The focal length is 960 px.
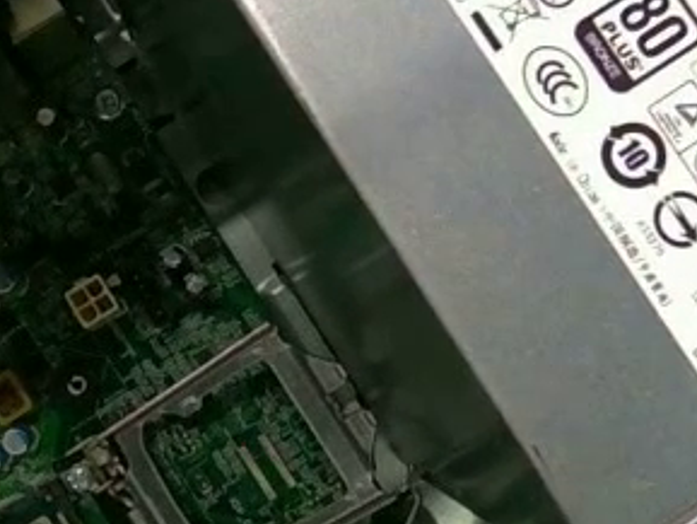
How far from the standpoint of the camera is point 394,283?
0.368ft

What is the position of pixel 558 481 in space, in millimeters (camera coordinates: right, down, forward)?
(21, 22, 98)

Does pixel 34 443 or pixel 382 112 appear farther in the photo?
pixel 34 443

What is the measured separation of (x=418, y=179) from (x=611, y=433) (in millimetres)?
33

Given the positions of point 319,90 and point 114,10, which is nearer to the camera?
point 319,90

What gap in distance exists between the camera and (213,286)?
0.237 meters

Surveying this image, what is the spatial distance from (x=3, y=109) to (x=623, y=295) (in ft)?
0.599

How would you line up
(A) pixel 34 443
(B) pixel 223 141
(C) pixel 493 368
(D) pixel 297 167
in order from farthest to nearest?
1. (A) pixel 34 443
2. (B) pixel 223 141
3. (D) pixel 297 167
4. (C) pixel 493 368

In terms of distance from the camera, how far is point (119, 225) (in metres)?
0.237

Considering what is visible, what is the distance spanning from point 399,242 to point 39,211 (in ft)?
0.522

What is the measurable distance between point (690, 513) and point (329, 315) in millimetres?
113

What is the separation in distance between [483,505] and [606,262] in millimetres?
64

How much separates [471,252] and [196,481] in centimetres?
15.1

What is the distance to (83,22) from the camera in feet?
0.770

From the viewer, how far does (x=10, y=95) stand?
236 millimetres

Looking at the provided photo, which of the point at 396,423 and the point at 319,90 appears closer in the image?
the point at 319,90

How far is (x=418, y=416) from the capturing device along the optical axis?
16.3cm

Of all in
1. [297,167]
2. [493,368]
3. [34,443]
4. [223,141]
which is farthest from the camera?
[34,443]

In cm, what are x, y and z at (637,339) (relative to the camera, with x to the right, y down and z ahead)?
(3.0, 0.8, 10.0)

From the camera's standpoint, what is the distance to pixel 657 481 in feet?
0.325

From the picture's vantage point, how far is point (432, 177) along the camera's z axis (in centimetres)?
10.0

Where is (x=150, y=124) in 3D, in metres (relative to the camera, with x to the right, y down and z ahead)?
(-0.050, -0.035, 0.241)

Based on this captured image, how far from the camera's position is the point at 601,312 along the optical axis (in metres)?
0.100
